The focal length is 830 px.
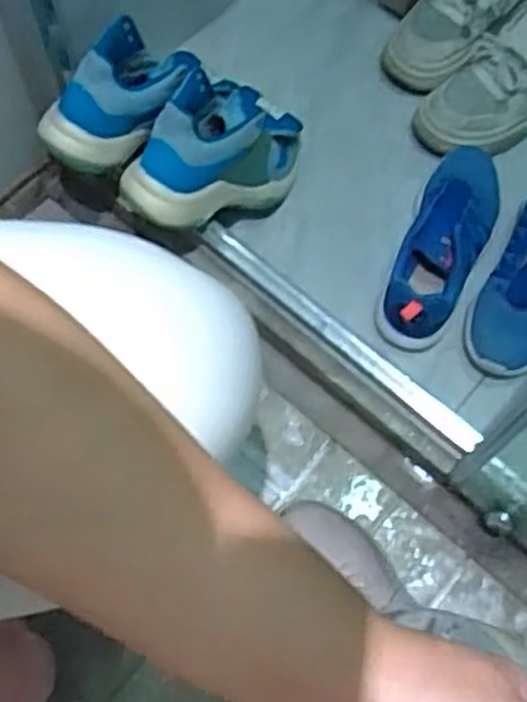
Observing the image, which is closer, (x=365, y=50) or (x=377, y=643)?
(x=377, y=643)

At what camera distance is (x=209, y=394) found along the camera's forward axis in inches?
17.86

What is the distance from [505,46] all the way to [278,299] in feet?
1.383

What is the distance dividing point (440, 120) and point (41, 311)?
2.664ft

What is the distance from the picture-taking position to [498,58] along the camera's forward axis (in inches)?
38.97

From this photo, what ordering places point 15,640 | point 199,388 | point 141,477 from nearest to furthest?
1. point 141,477
2. point 199,388
3. point 15,640

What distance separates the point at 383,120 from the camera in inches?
42.62

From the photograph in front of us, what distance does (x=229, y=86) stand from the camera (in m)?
0.980

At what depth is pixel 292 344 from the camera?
934 millimetres

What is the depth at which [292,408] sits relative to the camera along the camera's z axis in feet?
3.093

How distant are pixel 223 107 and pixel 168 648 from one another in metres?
0.723

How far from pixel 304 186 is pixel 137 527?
0.792m

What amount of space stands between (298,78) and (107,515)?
0.925 meters

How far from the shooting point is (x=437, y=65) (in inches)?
41.59

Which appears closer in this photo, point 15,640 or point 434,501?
point 15,640

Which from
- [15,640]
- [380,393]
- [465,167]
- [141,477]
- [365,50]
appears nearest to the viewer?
[141,477]

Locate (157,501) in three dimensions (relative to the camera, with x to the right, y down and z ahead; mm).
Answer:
(-40, 56, 318)

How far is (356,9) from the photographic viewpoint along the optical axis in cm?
115.2

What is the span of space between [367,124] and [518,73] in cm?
20.4

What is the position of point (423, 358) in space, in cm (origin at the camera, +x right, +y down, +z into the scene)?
(18.5, 0.8, 95.5)

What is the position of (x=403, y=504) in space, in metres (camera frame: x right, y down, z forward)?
(0.152, 0.165, 0.904)

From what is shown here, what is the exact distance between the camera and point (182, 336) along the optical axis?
452mm

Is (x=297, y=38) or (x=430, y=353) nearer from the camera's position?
(x=430, y=353)
